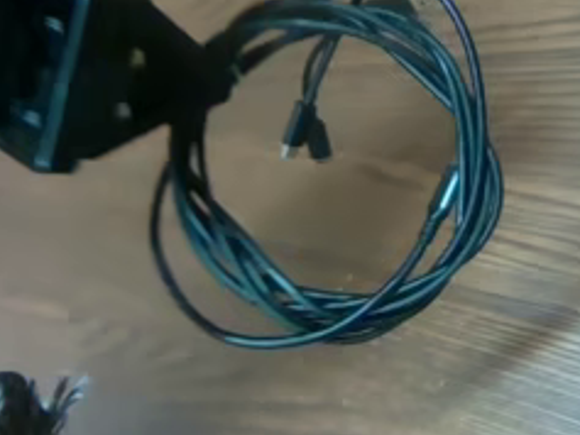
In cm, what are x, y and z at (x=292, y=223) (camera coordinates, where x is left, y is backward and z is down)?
(-0.4, -58.9, 0.4)

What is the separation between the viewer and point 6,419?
92 mm

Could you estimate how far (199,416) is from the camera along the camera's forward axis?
59.7 centimetres

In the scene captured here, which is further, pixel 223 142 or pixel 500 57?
pixel 223 142

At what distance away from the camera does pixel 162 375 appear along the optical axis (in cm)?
62.6

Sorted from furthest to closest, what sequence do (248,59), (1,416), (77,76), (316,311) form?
(248,59)
(316,311)
(77,76)
(1,416)

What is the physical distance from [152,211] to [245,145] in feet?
0.28

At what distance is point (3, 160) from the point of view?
80.7cm

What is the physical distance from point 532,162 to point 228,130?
0.26 meters

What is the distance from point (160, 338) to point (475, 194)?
1.213 feet

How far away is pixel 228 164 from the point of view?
63.9 centimetres

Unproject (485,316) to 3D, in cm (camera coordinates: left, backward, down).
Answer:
(-12.0, -48.4, 6.1)

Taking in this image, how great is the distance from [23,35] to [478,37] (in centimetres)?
33.8

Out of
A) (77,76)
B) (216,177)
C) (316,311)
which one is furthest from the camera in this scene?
(216,177)

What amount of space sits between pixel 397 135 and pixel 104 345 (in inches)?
11.33

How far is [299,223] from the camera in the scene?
0.59 m

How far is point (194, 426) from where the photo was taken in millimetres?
598

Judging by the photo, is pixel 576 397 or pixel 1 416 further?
pixel 576 397

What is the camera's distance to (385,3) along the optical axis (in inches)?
13.79

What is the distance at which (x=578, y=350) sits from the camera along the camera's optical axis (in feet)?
1.46

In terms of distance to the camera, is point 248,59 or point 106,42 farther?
point 248,59

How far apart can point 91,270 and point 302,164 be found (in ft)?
0.69

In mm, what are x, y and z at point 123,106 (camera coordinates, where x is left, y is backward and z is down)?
(60, -308, -42)
